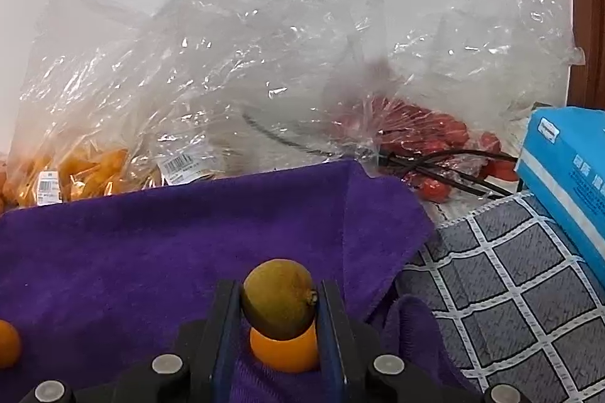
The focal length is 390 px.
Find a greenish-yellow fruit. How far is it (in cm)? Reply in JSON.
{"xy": [278, 292], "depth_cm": 11.1}
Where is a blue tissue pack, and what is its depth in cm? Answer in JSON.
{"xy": [593, 172], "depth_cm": 17.0}
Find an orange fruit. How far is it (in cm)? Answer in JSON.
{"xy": [296, 354], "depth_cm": 17.1}
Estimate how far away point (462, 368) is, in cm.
16.3
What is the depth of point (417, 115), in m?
0.320
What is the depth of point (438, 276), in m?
0.217
